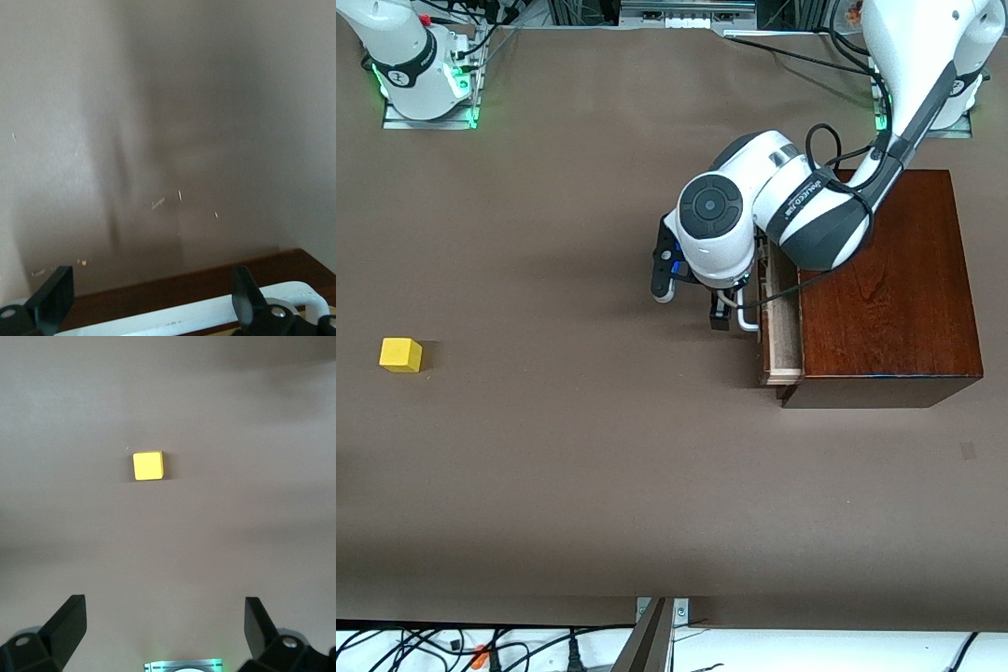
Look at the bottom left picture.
Of the spot at pixel 7,402 and the spot at pixel 65,596, the camera is closer to the spot at pixel 7,402.
Seen from the camera, the block at 148,465 lies at a depth of 50 cm.
Seen from the camera, the spot at pixel 192,527 lies at a depth of 58 cm.
